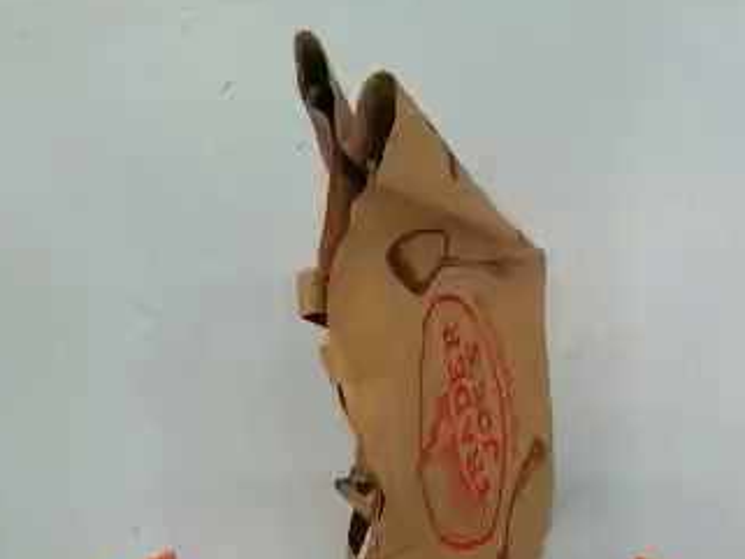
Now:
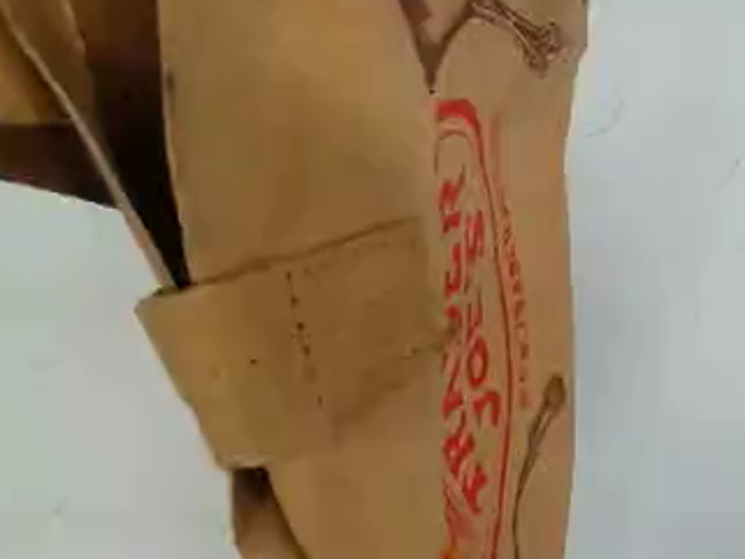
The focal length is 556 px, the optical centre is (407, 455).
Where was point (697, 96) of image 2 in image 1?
[641, 326]
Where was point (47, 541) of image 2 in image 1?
out of view
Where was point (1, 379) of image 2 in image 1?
[175, 538]
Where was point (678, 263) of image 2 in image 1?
[653, 434]
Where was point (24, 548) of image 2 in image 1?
out of view
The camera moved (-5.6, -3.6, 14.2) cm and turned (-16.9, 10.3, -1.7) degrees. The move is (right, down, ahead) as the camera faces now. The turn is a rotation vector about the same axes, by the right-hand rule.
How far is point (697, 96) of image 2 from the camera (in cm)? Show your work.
Match in image 1: (641, 326)
Lens distortion: small
With the camera's turn undone = (641, 326) rotated by (16.9, -10.3, 1.7) degrees = (556, 155)
Parallax in x = 556 - 697 = -141 px
Pixels from centre = 556 - 407 = 149 px
Depth = (focal length × move right - pixels from centre × move ahead) / parallax = (556 × (-5.6) - 149 × 14.2) / (-141) = (-3113.6 - 2115.8) / (-141) = -5229.4 / (-141) = 37.1 cm
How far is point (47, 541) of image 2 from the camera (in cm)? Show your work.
Match in image 1: out of view, so can't triangulate
Estimated depth ≈ 50.5 cm
